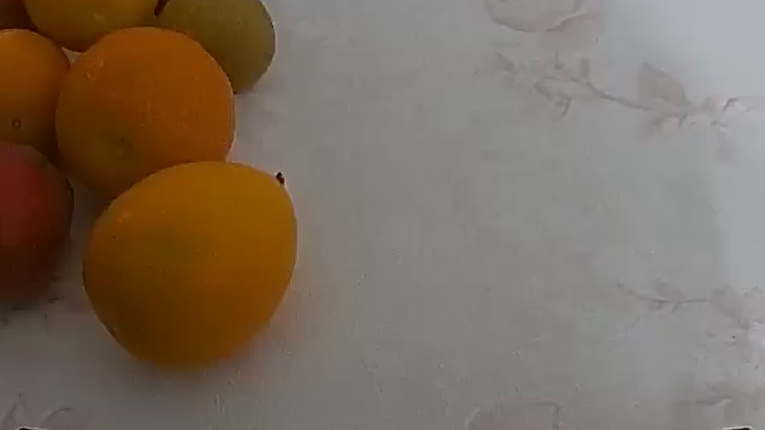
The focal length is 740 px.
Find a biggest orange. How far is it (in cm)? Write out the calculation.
Pixel: (189, 259)
Opposite edges: (100, 318), (292, 206)
Size in pixels = sqrt((292 - 100)**2 + (318 - 206)**2) = 222 px
Actual size ~ 3.6 cm
Depth = focal length * actual size / size in pixels = 740 * 3.6 / 222 = 12.0 cm
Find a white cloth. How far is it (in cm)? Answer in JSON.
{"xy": [627, 163], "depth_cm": 15.5}
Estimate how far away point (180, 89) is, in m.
0.13
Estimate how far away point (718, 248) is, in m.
0.14
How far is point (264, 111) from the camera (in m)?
0.16
